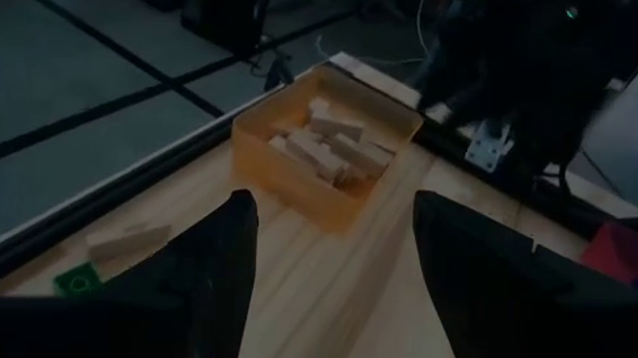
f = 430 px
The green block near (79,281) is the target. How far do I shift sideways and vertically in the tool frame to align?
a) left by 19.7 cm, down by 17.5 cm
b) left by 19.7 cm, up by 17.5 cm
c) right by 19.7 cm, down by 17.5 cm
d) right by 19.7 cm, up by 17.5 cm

a

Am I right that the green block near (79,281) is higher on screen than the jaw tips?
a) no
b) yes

a

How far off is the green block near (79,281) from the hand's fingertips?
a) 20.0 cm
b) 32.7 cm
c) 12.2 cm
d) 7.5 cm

b

